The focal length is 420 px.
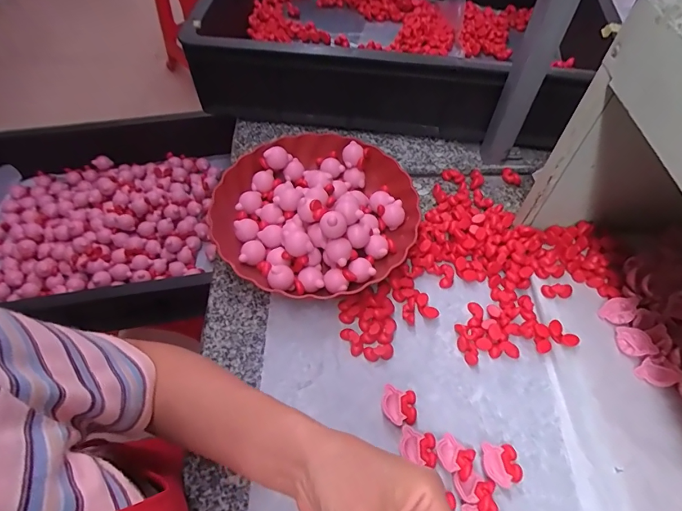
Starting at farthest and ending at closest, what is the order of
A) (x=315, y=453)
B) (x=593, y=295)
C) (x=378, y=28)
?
(x=378, y=28), (x=593, y=295), (x=315, y=453)

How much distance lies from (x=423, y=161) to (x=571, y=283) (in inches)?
10.05

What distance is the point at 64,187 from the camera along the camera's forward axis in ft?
2.853

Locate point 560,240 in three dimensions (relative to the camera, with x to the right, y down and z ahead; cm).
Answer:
(26.1, -1.8, 49.5)

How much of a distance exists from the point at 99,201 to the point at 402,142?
60.4cm

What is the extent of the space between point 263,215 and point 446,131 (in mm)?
300

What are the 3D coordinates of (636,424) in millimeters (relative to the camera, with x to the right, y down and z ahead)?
(280, 160, 394)

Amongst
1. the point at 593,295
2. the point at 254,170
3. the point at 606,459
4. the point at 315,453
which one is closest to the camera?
the point at 315,453

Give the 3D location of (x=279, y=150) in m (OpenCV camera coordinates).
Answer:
(-0.081, -0.138, 0.547)

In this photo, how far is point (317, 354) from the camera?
1.460 ft

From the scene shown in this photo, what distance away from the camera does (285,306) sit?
476 mm

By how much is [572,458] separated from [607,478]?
1.17 inches

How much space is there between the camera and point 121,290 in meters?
0.620

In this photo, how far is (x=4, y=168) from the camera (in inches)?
33.18

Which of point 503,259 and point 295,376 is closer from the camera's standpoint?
point 295,376

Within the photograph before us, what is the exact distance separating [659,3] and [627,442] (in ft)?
1.199

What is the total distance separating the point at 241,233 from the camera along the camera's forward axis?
19.65 inches

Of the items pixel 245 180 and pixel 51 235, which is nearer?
pixel 245 180

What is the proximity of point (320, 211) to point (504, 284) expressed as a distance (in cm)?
23.1

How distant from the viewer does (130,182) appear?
83.2 cm

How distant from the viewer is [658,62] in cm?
28.9

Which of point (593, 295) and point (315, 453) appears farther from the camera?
point (593, 295)

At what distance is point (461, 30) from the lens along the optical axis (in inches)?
29.24
